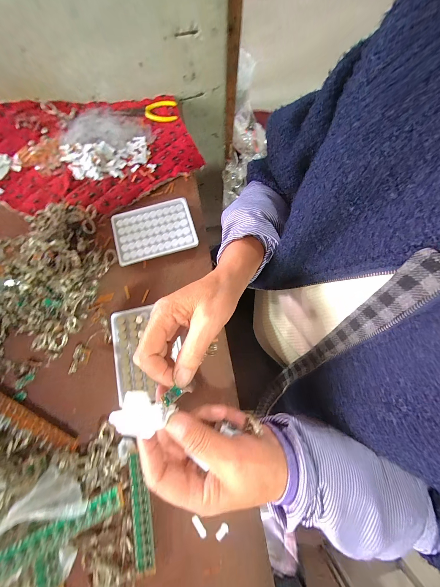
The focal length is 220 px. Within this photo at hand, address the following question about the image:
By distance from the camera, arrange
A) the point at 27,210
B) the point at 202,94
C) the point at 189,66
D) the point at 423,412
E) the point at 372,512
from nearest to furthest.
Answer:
1. the point at 423,412
2. the point at 372,512
3. the point at 27,210
4. the point at 189,66
5. the point at 202,94

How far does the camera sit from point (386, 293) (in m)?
0.20

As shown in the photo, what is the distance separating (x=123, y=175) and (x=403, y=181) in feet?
1.39

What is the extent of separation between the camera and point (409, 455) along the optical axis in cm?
17.6

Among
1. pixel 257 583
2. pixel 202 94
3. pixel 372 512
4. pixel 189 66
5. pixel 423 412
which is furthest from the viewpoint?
pixel 202 94

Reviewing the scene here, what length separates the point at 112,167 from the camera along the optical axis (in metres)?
0.41

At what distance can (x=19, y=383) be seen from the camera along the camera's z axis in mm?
311

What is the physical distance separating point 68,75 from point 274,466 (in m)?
0.66

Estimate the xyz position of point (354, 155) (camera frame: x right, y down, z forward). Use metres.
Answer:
(0.110, -0.114, 0.174)

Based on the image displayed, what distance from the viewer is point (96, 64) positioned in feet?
1.28

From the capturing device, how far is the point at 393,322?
19.4cm

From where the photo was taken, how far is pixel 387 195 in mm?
177

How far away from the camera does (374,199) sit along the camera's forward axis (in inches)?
7.25

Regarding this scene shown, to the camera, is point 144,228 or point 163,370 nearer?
point 163,370

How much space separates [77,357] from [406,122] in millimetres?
435

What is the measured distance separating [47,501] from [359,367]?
348 millimetres

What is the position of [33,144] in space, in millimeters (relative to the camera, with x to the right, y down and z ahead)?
(-357, -288, 419)

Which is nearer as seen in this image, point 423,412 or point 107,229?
point 423,412

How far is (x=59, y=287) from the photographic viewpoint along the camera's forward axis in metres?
0.33

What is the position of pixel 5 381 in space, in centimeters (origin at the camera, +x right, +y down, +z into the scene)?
(-30.8, 12.5, 32.8)

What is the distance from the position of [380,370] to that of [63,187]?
537 millimetres

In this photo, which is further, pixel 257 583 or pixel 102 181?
pixel 102 181

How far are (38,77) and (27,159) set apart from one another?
0.470 feet
